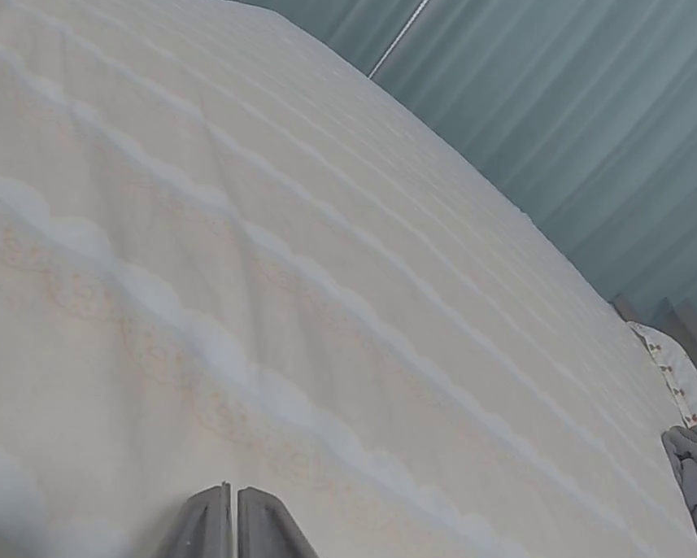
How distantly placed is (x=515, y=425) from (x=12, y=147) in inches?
11.89

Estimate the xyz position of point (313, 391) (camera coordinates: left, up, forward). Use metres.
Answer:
(0.012, -0.042, 0.154)

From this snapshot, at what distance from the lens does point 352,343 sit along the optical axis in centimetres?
19.2

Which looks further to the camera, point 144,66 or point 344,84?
point 344,84

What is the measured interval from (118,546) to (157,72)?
0.288 meters

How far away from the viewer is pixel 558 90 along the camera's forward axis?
1.314 metres

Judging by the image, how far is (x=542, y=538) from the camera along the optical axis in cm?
19.9

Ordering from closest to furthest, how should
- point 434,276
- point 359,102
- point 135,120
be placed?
point 135,120 < point 434,276 < point 359,102

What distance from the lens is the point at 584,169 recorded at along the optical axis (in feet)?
4.672

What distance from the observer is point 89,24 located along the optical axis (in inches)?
9.65

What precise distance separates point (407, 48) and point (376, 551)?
1463 millimetres

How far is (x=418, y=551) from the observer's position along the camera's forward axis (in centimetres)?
13.8

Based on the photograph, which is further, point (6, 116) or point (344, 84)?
point (344, 84)

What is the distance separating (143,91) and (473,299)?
28.8 centimetres

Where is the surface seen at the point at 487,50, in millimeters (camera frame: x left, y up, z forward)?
(-478, 727, 1284)

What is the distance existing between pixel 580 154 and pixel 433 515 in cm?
155.6

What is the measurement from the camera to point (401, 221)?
356mm

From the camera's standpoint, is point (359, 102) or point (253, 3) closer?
point (359, 102)

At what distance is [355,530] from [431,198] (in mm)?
418

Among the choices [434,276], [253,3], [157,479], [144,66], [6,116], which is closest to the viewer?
[157,479]

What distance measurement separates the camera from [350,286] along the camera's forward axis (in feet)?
0.738

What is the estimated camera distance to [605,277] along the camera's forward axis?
1.604 m

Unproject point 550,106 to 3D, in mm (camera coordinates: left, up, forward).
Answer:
(-693, 563, 1342)
